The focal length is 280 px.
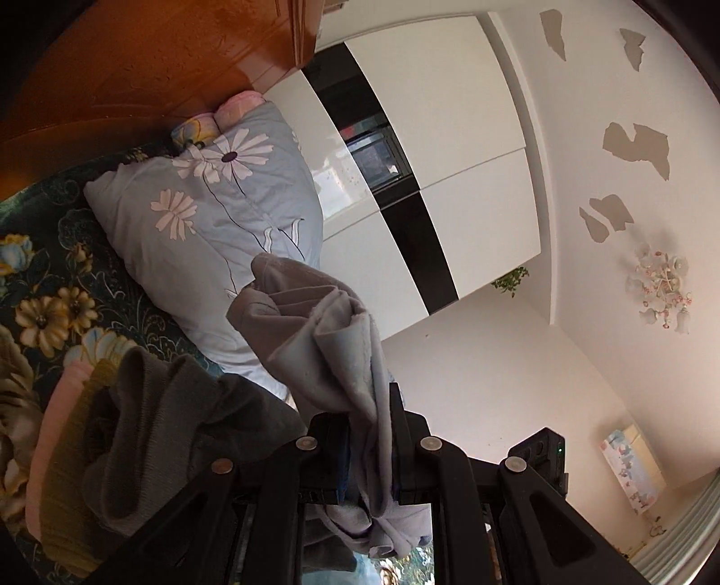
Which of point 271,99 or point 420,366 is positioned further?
point 420,366

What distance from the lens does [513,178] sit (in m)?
1.672

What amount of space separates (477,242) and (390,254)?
0.722m

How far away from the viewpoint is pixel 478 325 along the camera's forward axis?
3.358 meters

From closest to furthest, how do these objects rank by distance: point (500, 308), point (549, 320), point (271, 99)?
point (271, 99)
point (549, 320)
point (500, 308)

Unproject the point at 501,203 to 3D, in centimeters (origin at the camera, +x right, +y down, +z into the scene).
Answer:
(103.9, -85.6, 179.0)

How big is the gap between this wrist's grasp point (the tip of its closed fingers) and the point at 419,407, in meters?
3.103

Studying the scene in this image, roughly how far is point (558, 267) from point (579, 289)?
0.319m

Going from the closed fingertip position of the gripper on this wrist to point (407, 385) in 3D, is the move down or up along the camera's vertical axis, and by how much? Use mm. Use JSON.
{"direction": "down", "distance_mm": 803}

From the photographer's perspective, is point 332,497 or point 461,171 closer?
point 332,497

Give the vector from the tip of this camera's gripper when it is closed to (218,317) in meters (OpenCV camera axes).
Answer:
(-0.279, -0.034, 0.349)

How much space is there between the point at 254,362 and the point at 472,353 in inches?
119.04

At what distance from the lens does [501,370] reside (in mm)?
2787

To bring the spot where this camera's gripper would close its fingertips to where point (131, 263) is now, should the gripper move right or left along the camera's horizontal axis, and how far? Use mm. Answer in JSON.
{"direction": "left", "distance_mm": 385}

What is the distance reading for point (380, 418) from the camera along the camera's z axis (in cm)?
8.7

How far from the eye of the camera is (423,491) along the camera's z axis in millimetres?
64

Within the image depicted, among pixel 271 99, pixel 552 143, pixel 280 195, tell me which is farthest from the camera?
pixel 552 143

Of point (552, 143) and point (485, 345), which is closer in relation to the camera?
point (552, 143)

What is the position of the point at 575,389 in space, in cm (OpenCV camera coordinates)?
(218.6, 76.0, 217.5)

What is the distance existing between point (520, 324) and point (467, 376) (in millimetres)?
952

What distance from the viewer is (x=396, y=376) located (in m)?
3.428

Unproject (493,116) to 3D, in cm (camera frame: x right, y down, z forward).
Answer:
(87.7, -135.0, 135.3)

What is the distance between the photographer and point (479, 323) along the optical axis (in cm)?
335.4

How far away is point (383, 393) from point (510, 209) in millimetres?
2255

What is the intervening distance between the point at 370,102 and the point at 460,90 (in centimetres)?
60.8

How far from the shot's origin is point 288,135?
72.9 centimetres

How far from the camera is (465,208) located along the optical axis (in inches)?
69.84
